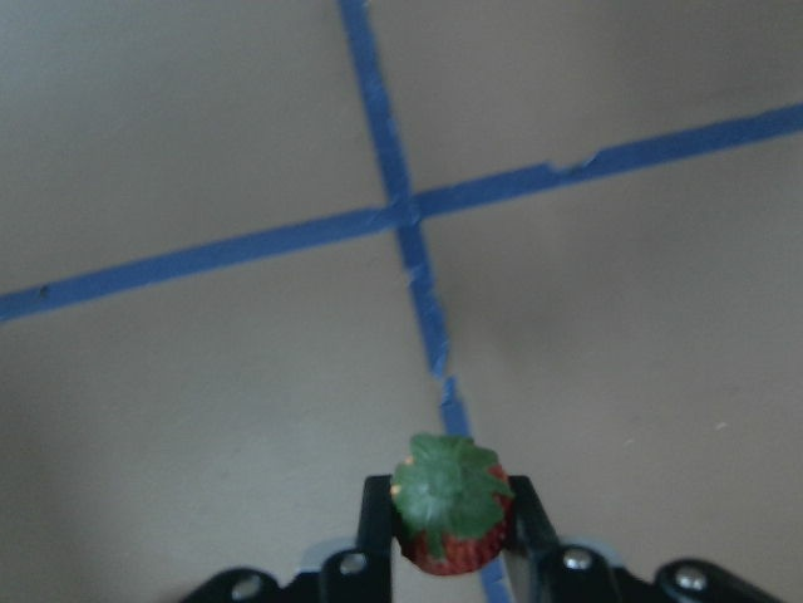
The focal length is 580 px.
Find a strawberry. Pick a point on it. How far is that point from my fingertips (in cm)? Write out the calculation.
Where the fingertips would meet: pixel (447, 513), depth ≈ 16.0 cm
Strawberry: pixel (449, 489), depth ≈ 12.8 cm
Forward = object depth - fingertip depth = 12.8 - 16.0 = -3.2 cm
Right of the fingertips ≈ -0.2 cm
Down from the fingertips ≈ -1.7 cm
Distance = √(forward² + right² + down²) = √((-3.2)² + (-0.2)² + (-1.7)²) = 3.6 cm
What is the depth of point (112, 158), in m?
0.21
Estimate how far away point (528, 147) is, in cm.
20.4
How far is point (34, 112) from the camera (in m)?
0.21
